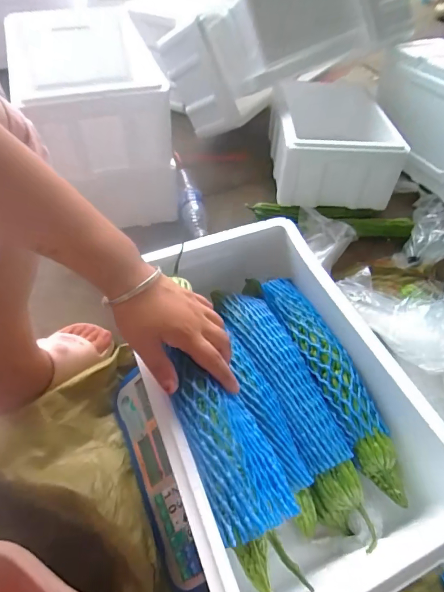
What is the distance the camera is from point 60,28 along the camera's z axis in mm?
836

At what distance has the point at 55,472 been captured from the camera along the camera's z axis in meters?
0.51

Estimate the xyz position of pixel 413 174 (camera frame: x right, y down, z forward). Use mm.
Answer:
(480, -304, 930)

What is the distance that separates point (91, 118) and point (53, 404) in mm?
489

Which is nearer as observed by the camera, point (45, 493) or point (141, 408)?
point (45, 493)

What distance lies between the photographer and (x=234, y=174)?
102.5 cm

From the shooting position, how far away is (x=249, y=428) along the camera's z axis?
35.3cm

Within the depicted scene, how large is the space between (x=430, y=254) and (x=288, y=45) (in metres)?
0.67

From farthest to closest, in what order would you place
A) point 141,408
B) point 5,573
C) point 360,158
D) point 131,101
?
point 360,158 → point 131,101 → point 141,408 → point 5,573

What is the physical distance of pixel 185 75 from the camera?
1012 mm

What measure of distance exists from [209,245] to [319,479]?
0.982 ft

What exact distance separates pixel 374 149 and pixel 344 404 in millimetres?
583

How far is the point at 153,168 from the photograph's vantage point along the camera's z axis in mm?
785

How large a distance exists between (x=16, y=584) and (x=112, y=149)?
69.3 cm

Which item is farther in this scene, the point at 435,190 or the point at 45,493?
the point at 435,190

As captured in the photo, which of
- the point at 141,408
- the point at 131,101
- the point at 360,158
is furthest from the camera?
the point at 360,158

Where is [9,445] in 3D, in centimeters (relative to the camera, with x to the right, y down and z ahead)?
(-29.3, 20.5, 51.0)

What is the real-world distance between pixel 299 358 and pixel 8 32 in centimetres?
95.6

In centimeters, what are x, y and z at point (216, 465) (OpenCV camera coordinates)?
(-0.5, 14.5, 31.7)

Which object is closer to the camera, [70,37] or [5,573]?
[5,573]

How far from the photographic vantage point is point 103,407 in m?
0.60

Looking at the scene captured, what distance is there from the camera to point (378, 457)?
0.39 meters

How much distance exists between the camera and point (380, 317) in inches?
25.71
